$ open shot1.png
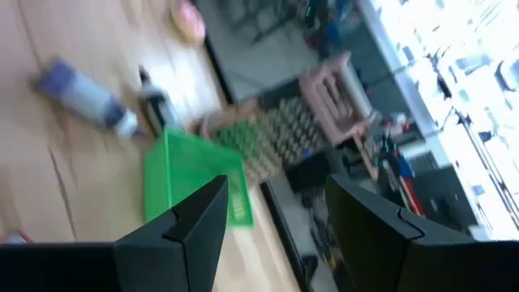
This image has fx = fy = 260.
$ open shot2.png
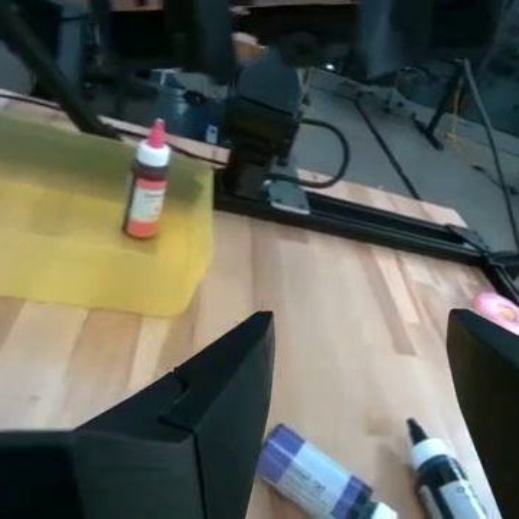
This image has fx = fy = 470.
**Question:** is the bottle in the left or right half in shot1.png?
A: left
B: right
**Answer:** A

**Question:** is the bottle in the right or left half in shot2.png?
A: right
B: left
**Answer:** A

